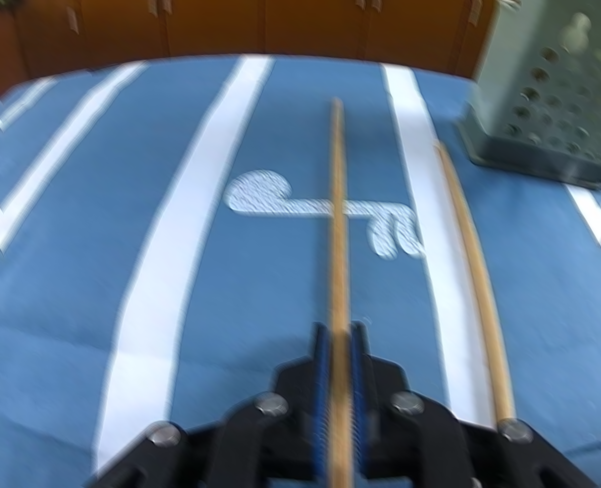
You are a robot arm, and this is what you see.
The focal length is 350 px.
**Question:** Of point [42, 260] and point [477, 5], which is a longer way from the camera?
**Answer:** point [477, 5]

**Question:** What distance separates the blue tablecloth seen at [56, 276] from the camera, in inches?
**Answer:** 5.6

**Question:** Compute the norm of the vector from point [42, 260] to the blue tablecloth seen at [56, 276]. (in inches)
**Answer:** 0.7

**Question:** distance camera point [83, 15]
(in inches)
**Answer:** 37.3

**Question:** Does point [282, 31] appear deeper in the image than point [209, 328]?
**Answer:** Yes

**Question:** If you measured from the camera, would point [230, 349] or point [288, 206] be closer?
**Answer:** point [230, 349]

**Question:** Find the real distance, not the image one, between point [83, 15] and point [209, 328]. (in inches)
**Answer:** 58.3

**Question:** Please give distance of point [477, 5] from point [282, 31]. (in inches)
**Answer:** 28.8

